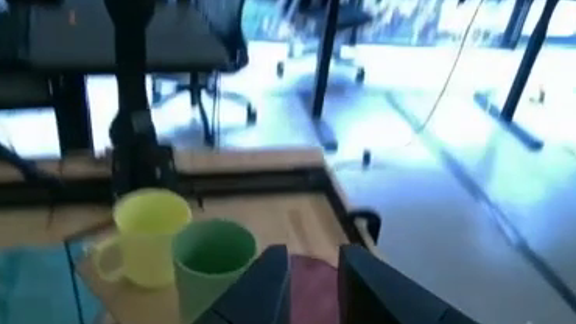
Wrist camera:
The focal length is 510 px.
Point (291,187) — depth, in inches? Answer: 42.7
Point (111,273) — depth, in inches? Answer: 22.9
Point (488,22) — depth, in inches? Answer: 178.9
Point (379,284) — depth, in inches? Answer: 3.3
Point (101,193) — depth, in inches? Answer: 38.1
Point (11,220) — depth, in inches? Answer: 35.2
